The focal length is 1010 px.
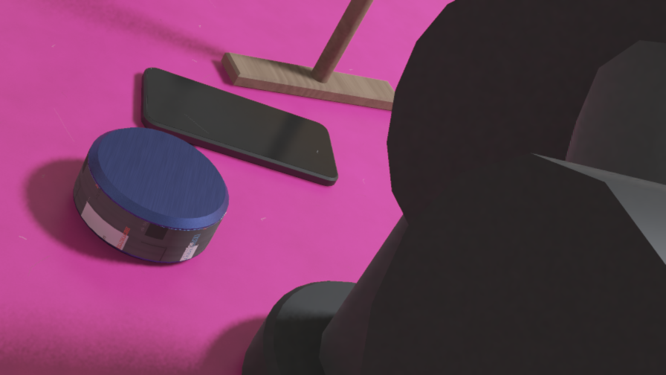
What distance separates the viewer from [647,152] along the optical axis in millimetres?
284

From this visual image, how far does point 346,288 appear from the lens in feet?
1.89

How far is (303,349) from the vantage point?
20.42 inches

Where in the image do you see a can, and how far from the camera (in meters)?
(150, 195), 0.556 meters

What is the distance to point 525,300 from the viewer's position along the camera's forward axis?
22.4 centimetres

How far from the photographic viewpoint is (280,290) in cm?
60.3

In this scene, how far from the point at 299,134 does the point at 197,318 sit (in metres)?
0.22

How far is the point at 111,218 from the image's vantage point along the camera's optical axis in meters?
0.55

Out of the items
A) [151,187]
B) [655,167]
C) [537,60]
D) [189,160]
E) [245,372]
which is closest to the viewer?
[655,167]

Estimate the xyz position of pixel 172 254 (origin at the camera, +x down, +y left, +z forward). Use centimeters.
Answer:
(3.8, 8.9, 56.5)

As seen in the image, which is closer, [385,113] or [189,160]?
[189,160]

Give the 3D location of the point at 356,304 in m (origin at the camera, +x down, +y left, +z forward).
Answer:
(0.058, -0.012, 0.498)

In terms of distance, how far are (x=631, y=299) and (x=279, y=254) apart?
44.1 cm

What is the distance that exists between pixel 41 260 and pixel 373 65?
1.453 ft

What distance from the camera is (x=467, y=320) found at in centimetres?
24.0

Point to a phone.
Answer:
(237, 126)

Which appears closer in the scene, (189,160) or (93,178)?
(93,178)

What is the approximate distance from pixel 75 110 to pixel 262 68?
0.18 m

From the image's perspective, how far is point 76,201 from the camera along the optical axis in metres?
0.57
